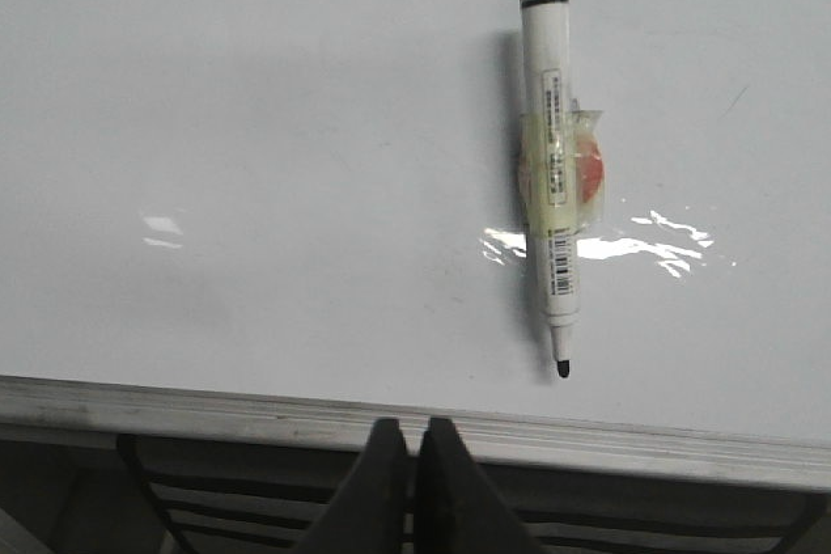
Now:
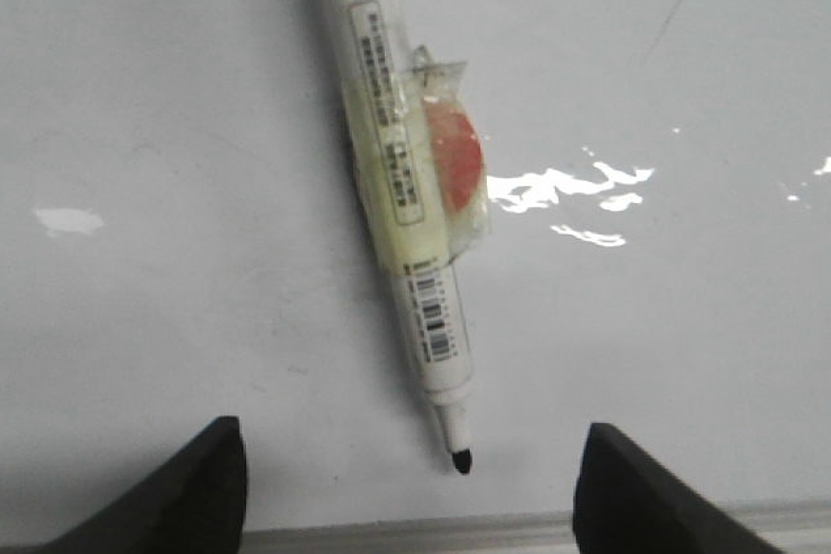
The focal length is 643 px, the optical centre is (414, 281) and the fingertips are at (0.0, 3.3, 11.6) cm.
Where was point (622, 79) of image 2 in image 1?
[700, 133]
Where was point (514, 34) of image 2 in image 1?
[634, 98]
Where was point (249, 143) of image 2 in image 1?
[452, 149]
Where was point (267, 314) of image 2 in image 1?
[444, 260]
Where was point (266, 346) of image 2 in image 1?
[439, 280]
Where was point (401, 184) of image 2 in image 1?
[554, 179]
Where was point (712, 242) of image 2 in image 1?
[752, 247]
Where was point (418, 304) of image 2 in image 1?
[553, 256]
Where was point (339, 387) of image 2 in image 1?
[483, 314]
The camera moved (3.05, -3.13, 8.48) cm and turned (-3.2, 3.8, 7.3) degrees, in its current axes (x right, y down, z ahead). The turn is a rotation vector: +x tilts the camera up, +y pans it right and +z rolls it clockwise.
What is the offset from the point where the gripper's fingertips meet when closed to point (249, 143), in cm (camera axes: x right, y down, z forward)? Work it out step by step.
Same point in image 1: (452, 149)
Lens distortion: small
With the camera's turn undone = (452, 149) rotated by (3.2, -3.8, -7.3) degrees = (390, 110)
Shift in x = 390 - 249 = 141 px
Pixels from centre = 390 - 414 = -24 px
Depth = (focal length * move right - pixels from centre * move ahead) / shift = (643 * 3.05 - (-24) * 8.48) / 141 = (1961.15 - (-203.52)) / 141 = 2164.67 / 141 = 15.4 cm
Right of the camera = (x - centre x) * depth / focal length = (249 - 414) * 15.4 / 643 = -4.0 cm
Down from the camera = (y - centre y) * depth / focal length = (143 - 281) * 15.4 / 643 = -3.3 cm
From the fingertips = (right, down, depth) - fingertips = (-4.0, -3.3, 15.4) - (0.0, 3.3, 11.6) = (-4.0, -6.6, 3.8) cm
Between the fingers? no
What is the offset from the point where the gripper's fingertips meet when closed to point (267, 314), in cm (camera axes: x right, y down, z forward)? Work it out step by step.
Same point in image 1: (444, 260)
Lens distortion: small
With the camera's turn undone = (444, 260) rotated by (3.2, -3.8, -7.3) degrees = (396, 223)
Shift in x = 396 - 267 = 129 px
Pixels from centre = 396 - 414 = -18 px
Depth = (focal length * move right - pixels from centre * move ahead) / shift = (643 * 3.05 - (-18) * 8.48) / 129 = (1961.15 - (-152.64)) / 129 = 2113.79 / 129 = 16.4 cm
Right of the camera = (x - centre x) * depth / focal length = (267 - 414) * 16.4 / 643 = -3.7 cm
Down from the camera = (y - centre y) * depth / focal length = (314 - 281) * 16.4 / 643 = 0.8 cm
From the fingertips = (right, down, depth) - fingertips = (-3.7, 0.8, 16.4) - (0.0, 3.3, 11.6) = (-3.7, -2.5, 4.8) cm
Between the fingers? no
